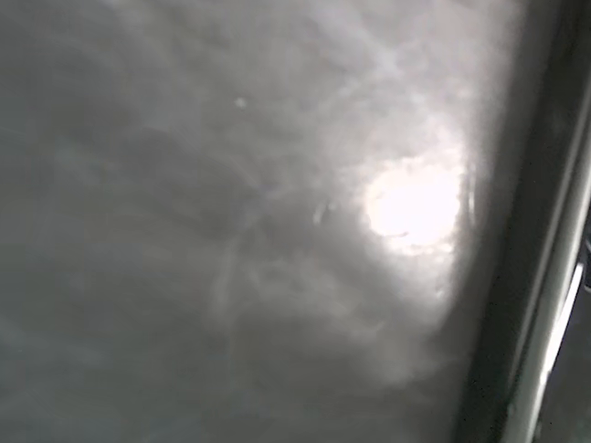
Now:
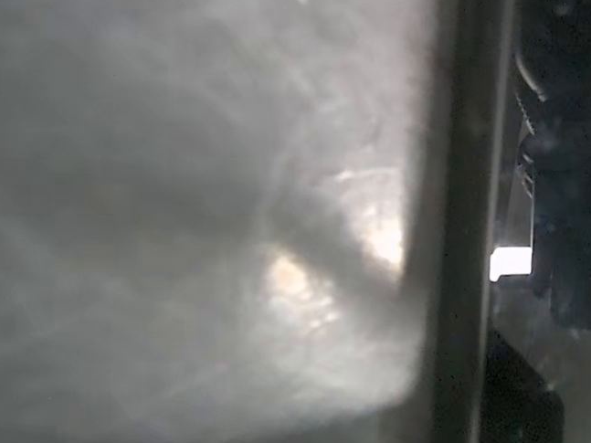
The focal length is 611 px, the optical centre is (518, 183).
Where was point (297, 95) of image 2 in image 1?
[244, 186]
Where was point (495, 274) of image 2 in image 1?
moved
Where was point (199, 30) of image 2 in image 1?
[142, 142]
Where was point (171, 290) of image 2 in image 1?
[140, 357]
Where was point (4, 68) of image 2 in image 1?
out of view
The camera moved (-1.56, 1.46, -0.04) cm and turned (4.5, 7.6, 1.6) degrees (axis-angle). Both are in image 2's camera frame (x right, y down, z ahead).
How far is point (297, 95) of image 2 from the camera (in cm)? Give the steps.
In image 1: (244, 186)
Lens distortion: small
Corrected for the turn = (244, 186) rotated by (-4.5, -7.6, -1.6) degrees = (139, 246)
Shift in x = 139 - 297 = -158 px
Pixels from centre = 139 - 518 = -379 px
Depth = (focal length * move right - pixels from centre * move ahead) / shift = (611 * (-1.56) - (-379) * (-0.04)) / (-158) = (-953.16 - 15.16) / (-158) = -968.32 / (-158) = 6.1 cm
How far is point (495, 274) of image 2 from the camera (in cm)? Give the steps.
In image 1: it moved, so can't triangulate
Depth by eye: about 8.4 cm
